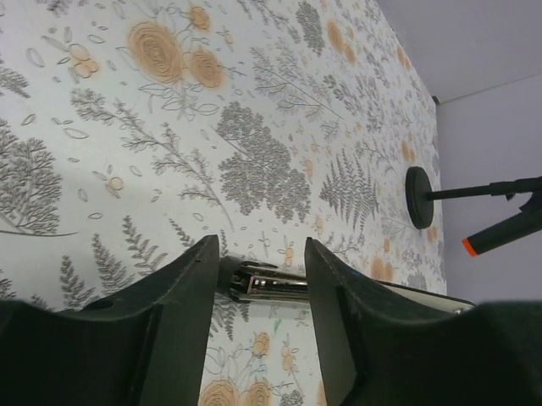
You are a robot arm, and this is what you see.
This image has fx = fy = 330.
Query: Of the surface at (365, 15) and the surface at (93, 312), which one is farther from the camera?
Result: surface at (365, 15)
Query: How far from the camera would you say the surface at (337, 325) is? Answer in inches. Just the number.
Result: 3.5
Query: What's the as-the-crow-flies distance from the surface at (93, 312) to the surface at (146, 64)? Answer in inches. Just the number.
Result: 7.2
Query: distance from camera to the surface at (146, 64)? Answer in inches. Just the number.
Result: 8.1
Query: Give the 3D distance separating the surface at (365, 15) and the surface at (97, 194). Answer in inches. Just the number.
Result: 20.2
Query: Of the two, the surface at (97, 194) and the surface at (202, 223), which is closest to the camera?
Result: surface at (97, 194)
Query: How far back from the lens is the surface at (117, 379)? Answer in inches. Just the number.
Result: 2.2
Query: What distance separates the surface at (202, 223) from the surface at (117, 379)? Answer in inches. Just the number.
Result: 6.7
